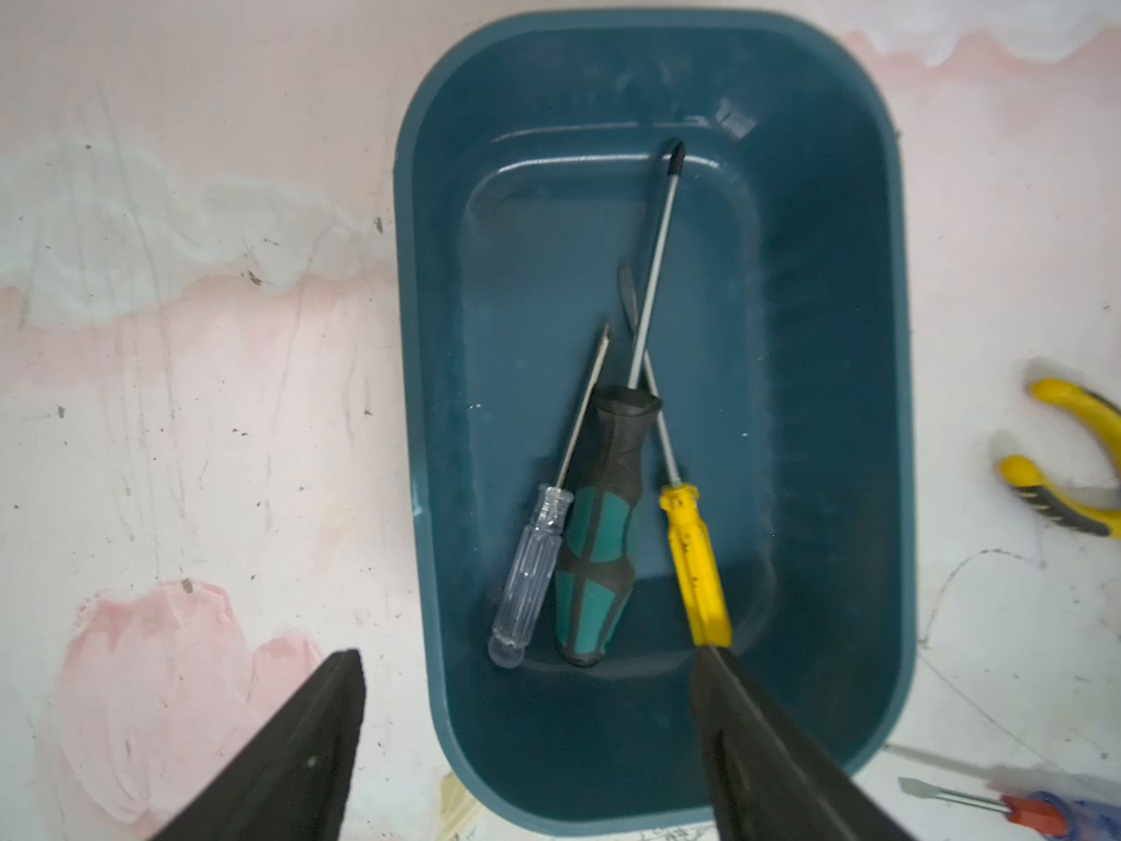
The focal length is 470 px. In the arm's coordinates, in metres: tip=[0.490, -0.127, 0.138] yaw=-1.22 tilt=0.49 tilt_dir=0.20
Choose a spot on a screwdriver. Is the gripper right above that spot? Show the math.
Screwdriver: pixel (539, 544)
Where the gripper would land: (508, 535)
Offset right in the picture ≈ 0.013 m
Offset up in the picture ≈ -0.002 m
Picture right, in the arm's axes = (cos(yaw), sin(yaw)) = (cos(-1.22), sin(-1.22)) = (0.344, -0.939)
Picture up, in the arm's axes = (-sin(yaw), cos(yaw)) = (0.939, 0.344)
Move = offset right × picture right + offset up × picture up = 0.013 × (0.344, -0.939) + (-0.002) × (0.939, 0.344) = (0.003, -0.013) m
New position = tip + move = (0.490, -0.127) + (0.003, -0.013) = (0.493, -0.140) m
Distance to move = √(0.003² + (-0.013)²) = 0.013 m
Lined up (within 0.02 m)? 0.013 < 0.02, so yes
